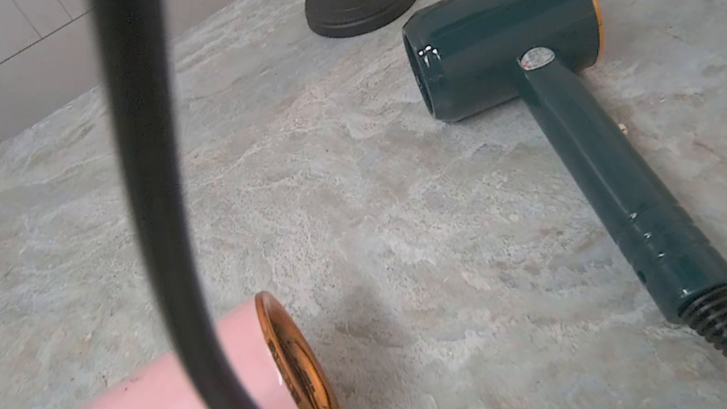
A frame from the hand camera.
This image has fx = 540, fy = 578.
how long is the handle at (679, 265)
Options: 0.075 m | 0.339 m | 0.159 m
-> 0.159 m
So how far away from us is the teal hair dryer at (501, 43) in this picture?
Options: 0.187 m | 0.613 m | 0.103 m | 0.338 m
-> 0.338 m
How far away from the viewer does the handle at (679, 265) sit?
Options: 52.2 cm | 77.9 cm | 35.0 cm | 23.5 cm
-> 23.5 cm
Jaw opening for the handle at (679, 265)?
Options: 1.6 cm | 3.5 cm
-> 3.5 cm
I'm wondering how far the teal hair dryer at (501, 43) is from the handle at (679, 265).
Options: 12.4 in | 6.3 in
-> 6.3 in
